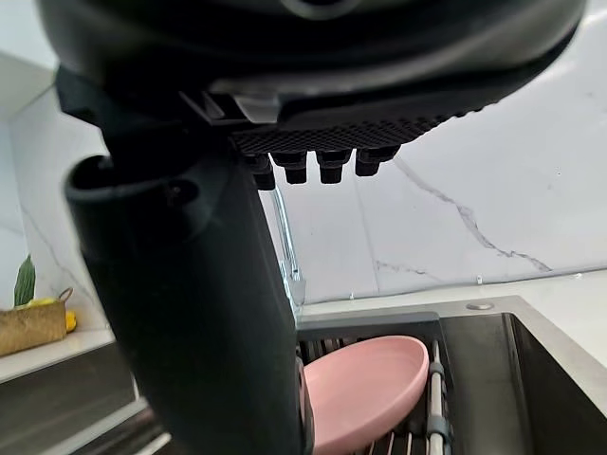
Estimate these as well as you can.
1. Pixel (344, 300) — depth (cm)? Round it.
54 centimeters
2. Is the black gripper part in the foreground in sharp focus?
No, it's blurry.
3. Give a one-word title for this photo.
Kitchen
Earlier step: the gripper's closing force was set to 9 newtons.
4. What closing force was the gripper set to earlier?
The gripper's closing force was set to 9 newtons.
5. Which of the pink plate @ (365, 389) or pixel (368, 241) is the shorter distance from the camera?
the pink plate @ (365, 389)
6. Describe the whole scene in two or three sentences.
A black gripper fills much of the foreground, in front of a kitchen sink with a dark rack in it. A pink oval dish sits in the rack, and behind it is a white wall with grey marble-like veins. On the left, a woven basket with something green and yellow in it stands on a pale surface.
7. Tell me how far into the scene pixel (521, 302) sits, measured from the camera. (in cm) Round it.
34 centimeters
